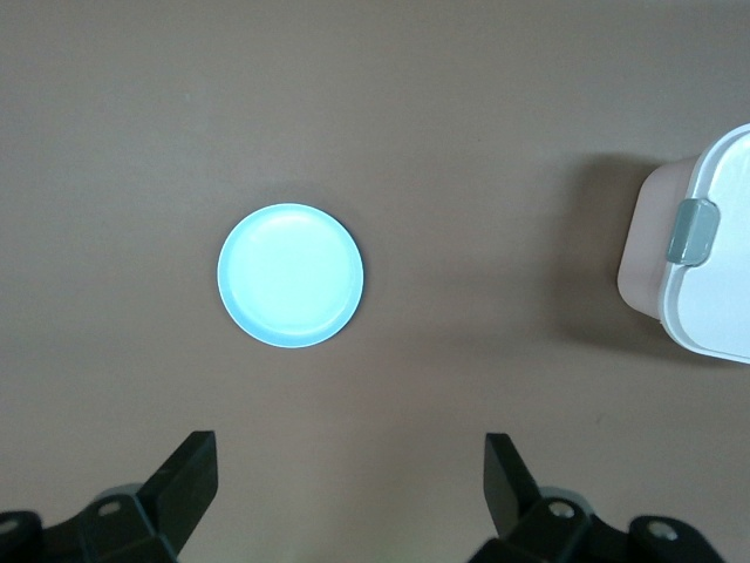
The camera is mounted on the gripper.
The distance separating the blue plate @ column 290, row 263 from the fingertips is 0.45 meters.
